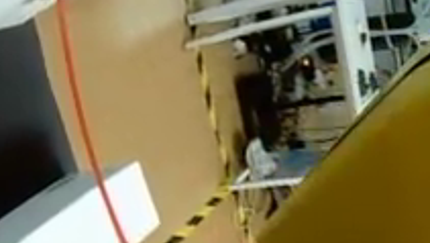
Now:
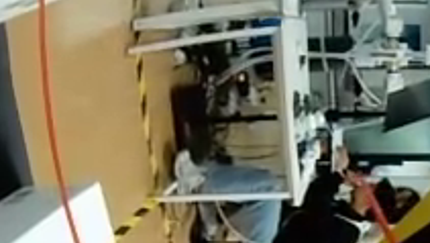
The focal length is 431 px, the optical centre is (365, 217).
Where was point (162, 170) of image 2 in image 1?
[232, 159]
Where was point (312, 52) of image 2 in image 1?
[374, 30]
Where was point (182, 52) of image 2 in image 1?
[242, 41]
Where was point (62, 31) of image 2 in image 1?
[112, 33]
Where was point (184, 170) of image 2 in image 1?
[256, 158]
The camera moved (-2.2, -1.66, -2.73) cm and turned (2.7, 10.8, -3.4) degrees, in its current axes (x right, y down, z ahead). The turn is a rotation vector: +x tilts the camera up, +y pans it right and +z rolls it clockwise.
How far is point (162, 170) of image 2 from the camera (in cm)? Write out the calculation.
Same point in image 1: (232, 159)
Lens distortion: too large to triangulate
Depth: about 199.8 cm
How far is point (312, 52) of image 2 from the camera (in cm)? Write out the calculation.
Same point in image 1: (374, 30)
Lens distortion: too large to triangulate
Depth: about 273.4 cm
